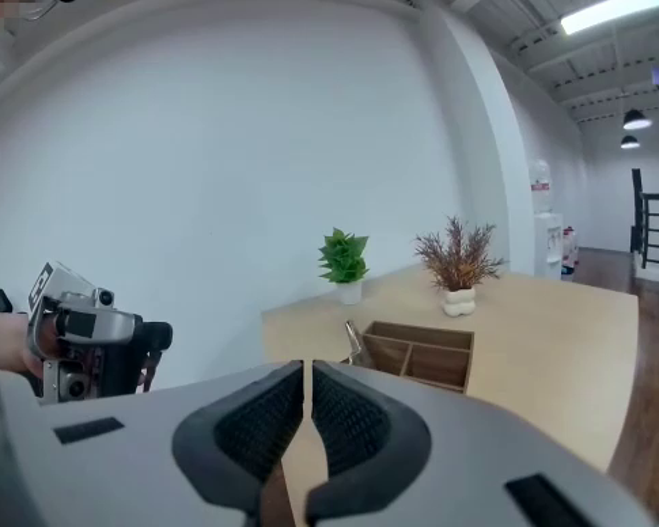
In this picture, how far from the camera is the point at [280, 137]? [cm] Approx. 81.8 centimeters.
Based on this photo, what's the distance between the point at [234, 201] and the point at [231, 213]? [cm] Approx. 5.3 centimeters.
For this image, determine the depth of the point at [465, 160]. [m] Approx. 1.212 meters.
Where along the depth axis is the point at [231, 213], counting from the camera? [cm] Approx. 79.5 centimeters.
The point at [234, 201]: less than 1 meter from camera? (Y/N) Y.
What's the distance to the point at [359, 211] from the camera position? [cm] Approx. 99.2 centimeters.
